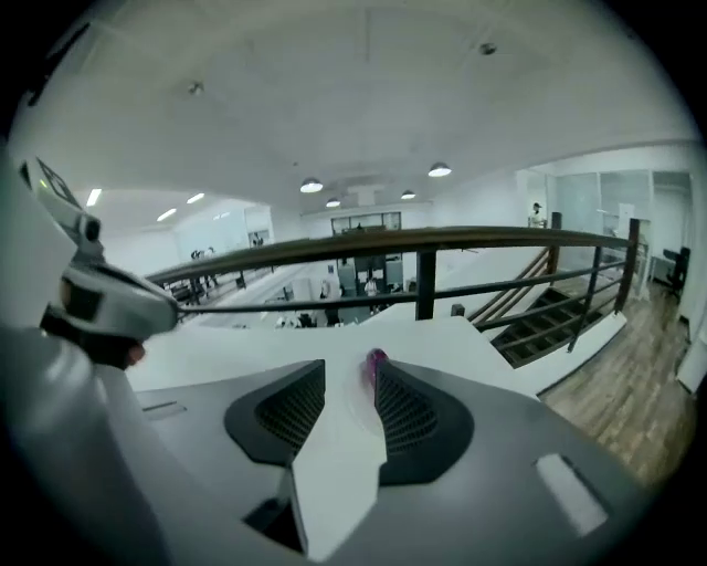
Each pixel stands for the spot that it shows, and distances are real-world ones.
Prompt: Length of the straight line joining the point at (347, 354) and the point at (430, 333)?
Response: 23.8 cm

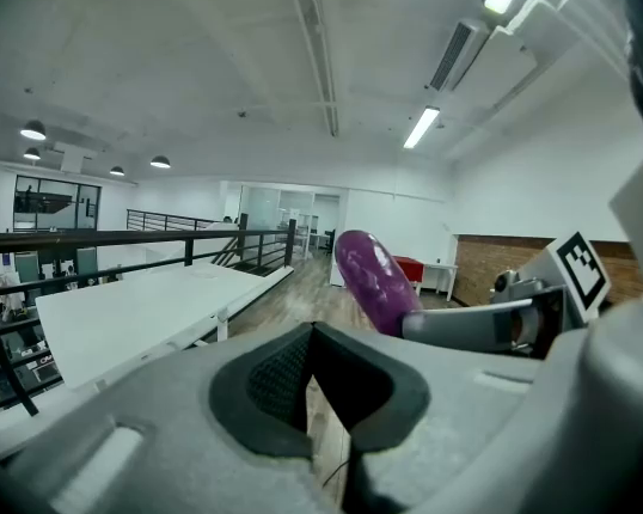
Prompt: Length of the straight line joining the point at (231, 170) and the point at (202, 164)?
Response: 108.2 cm

